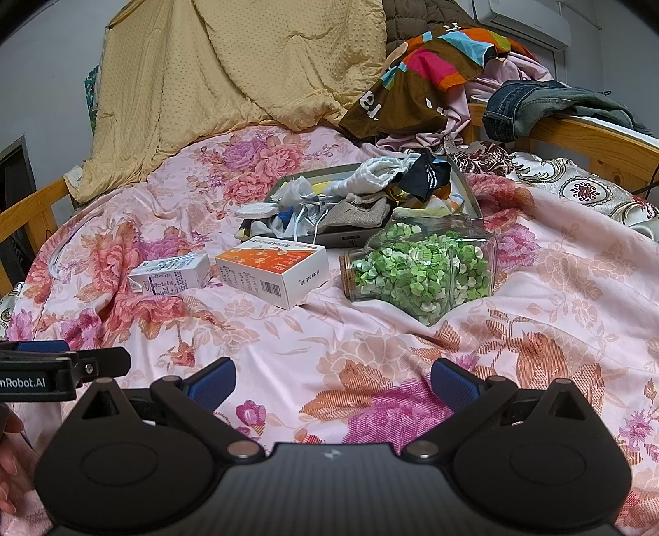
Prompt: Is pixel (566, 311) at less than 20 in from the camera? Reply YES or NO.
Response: YES

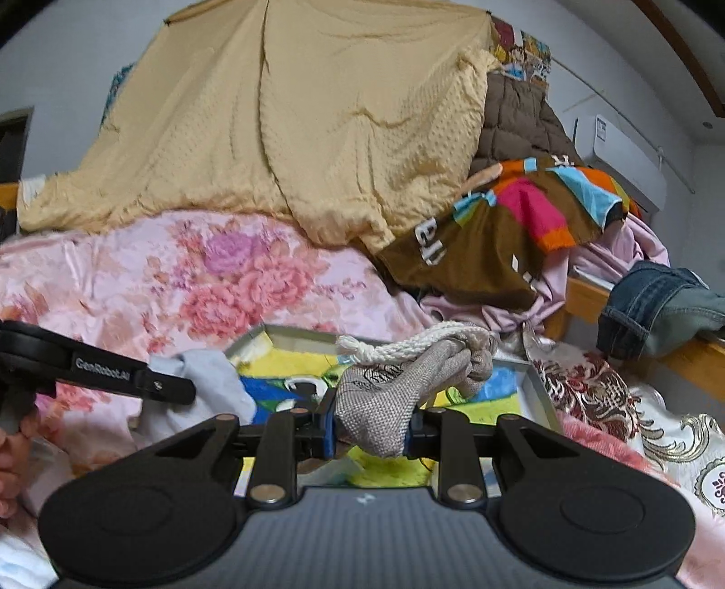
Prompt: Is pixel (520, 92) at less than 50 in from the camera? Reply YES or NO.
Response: YES

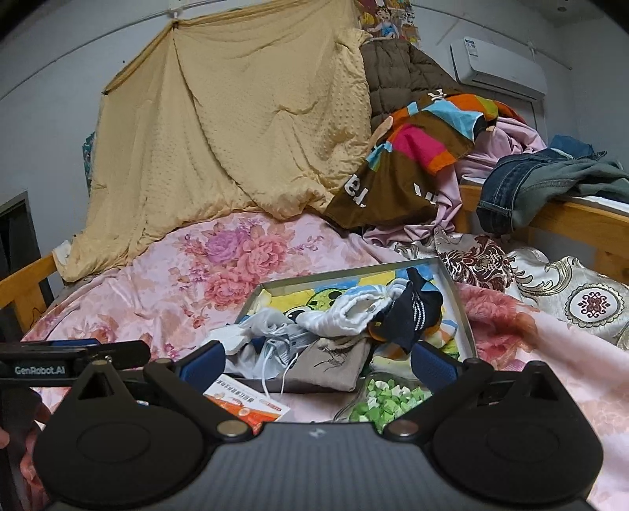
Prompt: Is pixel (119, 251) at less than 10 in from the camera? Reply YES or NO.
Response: NO

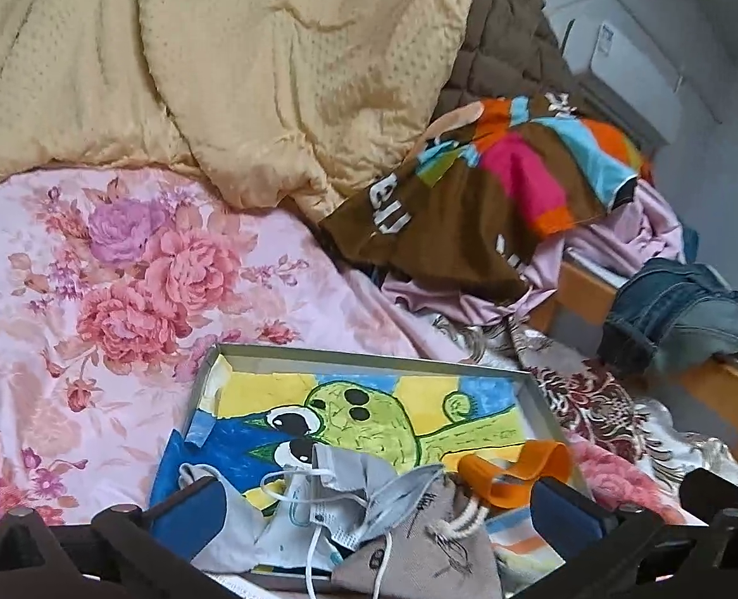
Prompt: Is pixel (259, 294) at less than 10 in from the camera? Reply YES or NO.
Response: NO

